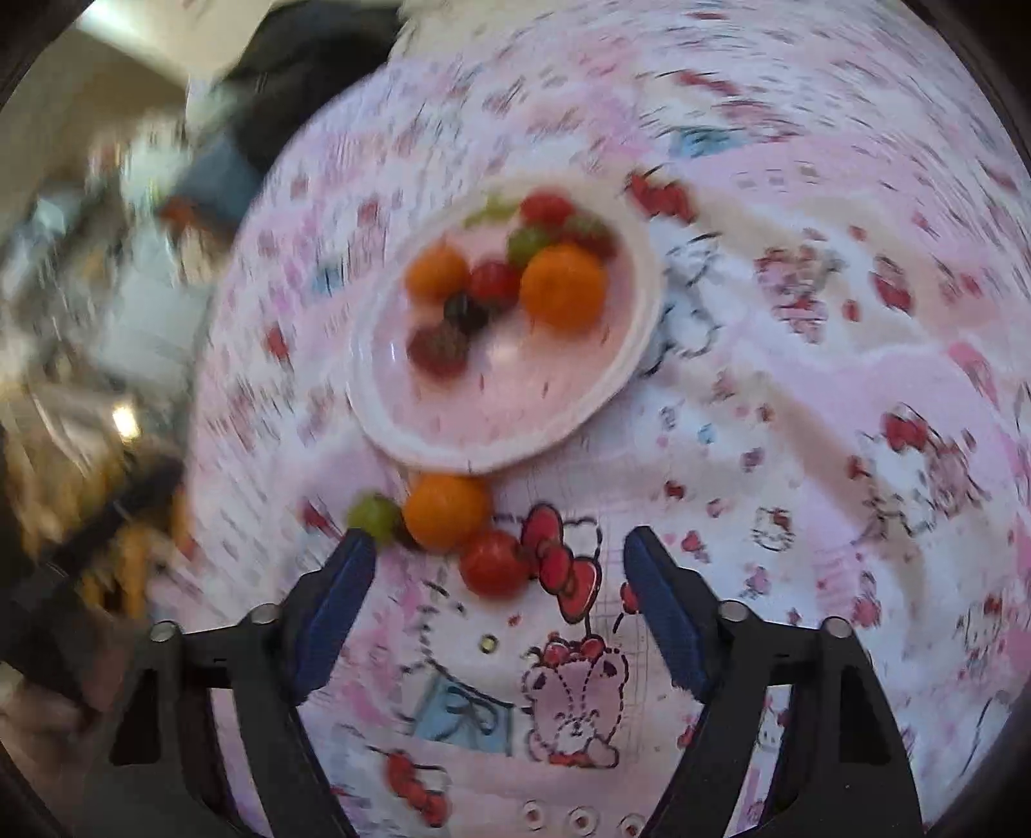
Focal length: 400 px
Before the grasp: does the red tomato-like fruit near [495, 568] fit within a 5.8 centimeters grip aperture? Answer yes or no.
Yes.
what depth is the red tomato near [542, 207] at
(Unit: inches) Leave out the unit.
8.2
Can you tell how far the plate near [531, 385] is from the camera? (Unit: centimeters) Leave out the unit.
20.9
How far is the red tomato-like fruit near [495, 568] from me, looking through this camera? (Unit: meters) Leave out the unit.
0.168
